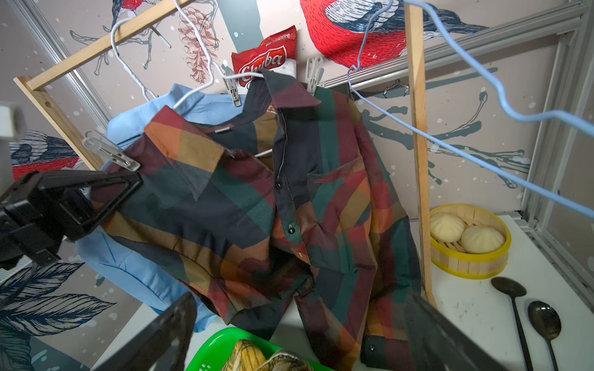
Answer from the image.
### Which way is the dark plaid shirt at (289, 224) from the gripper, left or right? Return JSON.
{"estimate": "left"}

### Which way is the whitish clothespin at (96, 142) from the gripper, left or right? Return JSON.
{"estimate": "left"}

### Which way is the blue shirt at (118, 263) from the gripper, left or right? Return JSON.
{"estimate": "left"}

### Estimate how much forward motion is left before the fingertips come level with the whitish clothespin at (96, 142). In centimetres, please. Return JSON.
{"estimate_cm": 15.5}

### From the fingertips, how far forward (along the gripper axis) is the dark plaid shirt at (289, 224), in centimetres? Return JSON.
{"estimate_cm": 22.6}

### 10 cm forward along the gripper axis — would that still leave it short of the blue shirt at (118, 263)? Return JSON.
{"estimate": true}

